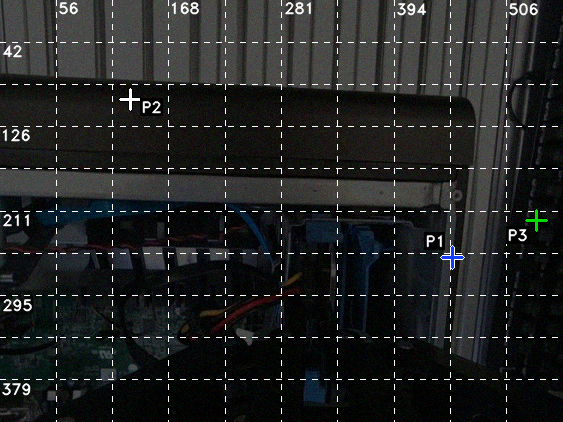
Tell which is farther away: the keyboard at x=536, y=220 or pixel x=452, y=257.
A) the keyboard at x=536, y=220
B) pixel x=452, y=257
A) the keyboard at x=536, y=220
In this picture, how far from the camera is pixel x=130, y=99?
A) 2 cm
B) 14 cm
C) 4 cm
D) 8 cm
B) 14 cm
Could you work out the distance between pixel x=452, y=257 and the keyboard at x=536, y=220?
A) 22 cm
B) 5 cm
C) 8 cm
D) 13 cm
A) 22 cm
